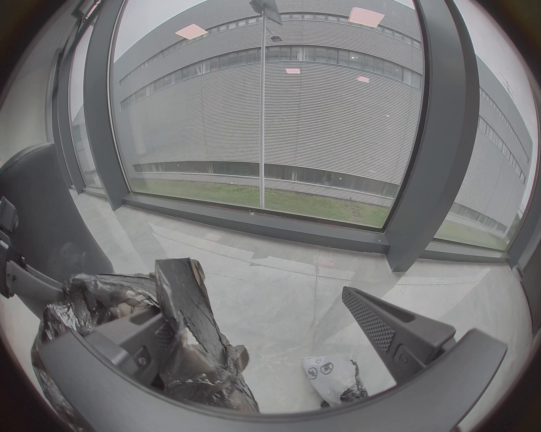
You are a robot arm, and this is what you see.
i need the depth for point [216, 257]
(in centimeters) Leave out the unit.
42.8
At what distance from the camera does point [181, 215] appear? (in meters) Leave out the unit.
0.577
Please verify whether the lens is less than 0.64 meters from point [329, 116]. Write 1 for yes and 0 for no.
1
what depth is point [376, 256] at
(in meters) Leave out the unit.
0.425
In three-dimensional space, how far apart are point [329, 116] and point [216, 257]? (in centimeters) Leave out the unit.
53.7
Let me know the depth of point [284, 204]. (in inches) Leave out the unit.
20.9
